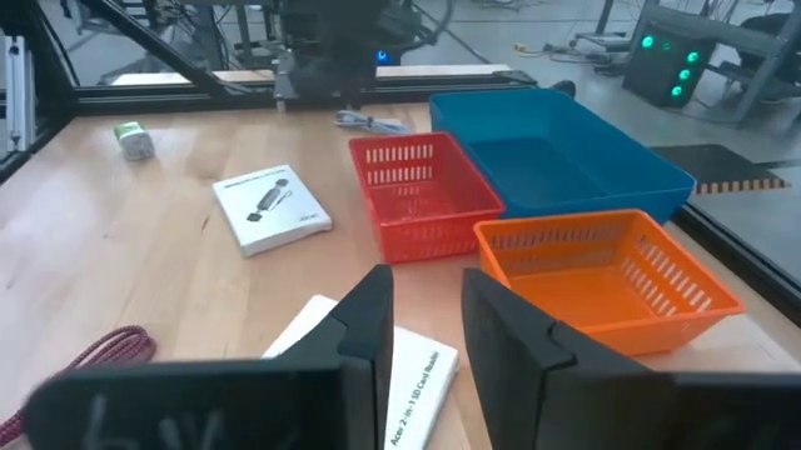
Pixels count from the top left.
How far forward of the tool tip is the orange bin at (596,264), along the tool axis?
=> 23.5 cm
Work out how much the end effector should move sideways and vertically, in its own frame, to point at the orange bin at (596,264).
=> right: 16.7 cm and down: 10.6 cm
